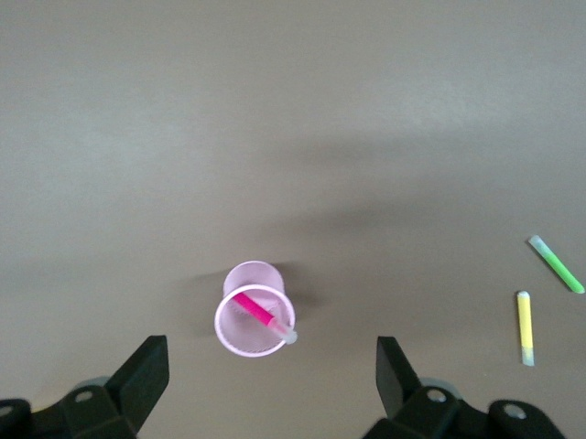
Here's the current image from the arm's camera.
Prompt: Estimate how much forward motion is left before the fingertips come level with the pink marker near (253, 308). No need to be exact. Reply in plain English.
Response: Approx. 266 mm.

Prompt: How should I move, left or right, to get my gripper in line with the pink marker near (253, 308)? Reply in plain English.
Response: I'd say left.

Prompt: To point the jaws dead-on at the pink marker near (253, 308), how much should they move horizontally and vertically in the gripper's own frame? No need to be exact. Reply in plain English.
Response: It's 42 mm left and 66 mm down in the gripper's frame.

